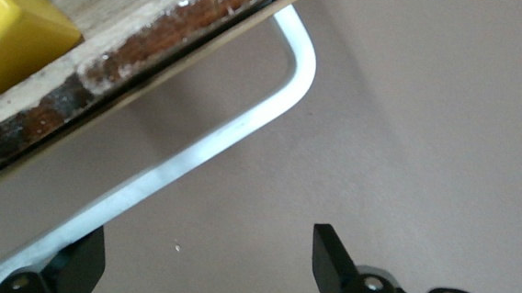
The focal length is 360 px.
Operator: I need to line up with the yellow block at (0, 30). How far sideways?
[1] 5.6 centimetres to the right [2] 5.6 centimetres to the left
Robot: 2
